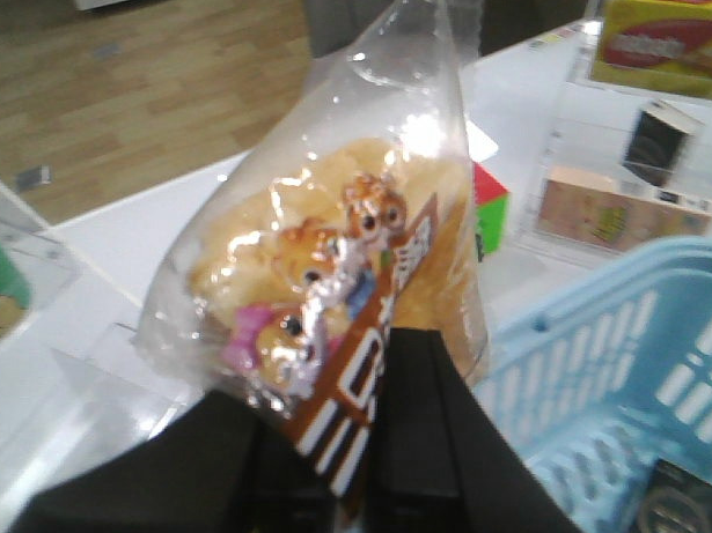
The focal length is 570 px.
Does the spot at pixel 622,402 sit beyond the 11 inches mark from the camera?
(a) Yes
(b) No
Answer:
a
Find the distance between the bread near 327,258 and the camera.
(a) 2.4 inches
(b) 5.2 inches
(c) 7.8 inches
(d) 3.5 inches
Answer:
d
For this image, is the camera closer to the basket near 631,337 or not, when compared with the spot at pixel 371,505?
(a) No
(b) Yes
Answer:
a
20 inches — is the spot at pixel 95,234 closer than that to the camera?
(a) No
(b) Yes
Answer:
a
